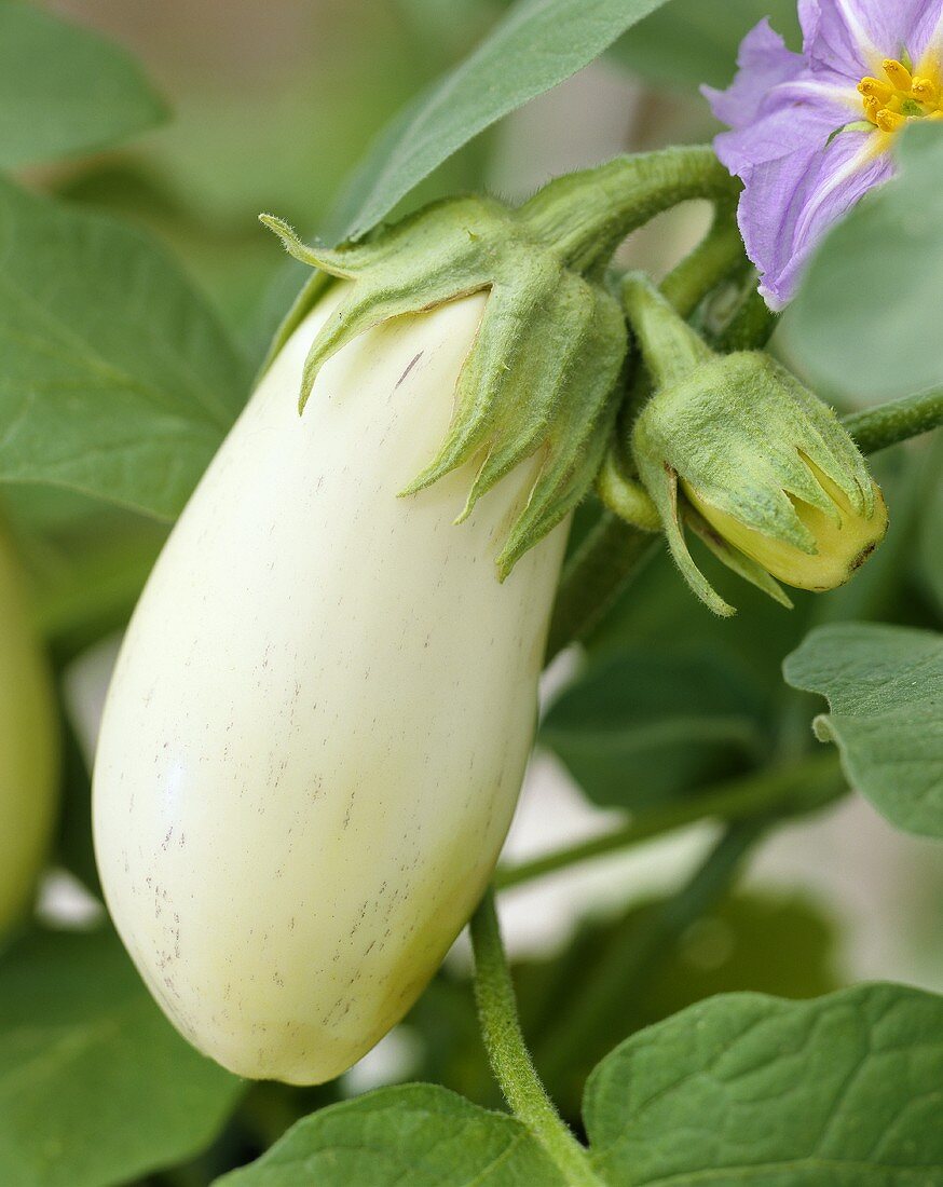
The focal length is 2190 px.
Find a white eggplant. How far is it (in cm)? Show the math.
Pixel: (319, 711)
Opposite edges: (248, 1073), (396, 319)
Apparent size = √((396 - 248)² + (1073 - 319)²) = 768 px
Actual size ≈ 11.9 cm
Depth = focal length × actual size / apparent size = 2190 × 11.9 / 768 = 33.9 cm
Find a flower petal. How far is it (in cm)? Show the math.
Pixel: (803, 205)
Opposite edges: (755, 264), (868, 132)
Apparent size = √((868 - 755)² + (264 - 132)²) = 174 px
Actual size ≈ 2.7 cm
Depth = focal length × actual size / apparent size = 2190 × 2.7 / 174 = 34.0 cm
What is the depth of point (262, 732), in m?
0.333
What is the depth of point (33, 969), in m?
0.468
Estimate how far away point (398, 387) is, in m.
0.342
